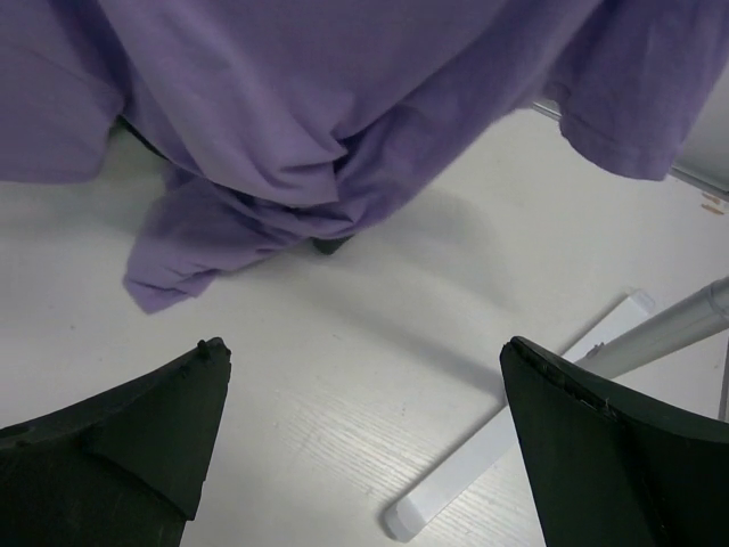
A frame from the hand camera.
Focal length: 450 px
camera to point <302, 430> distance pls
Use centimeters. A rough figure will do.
The camera is 41cm from point <302, 430>.
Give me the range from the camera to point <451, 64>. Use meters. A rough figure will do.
Approximately 0.27m.
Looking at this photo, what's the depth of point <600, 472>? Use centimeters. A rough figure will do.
About 9cm.
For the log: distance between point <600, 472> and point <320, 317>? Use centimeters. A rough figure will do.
Around 39cm, point to point.
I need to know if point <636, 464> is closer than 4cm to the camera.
No
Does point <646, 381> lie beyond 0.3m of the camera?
Yes
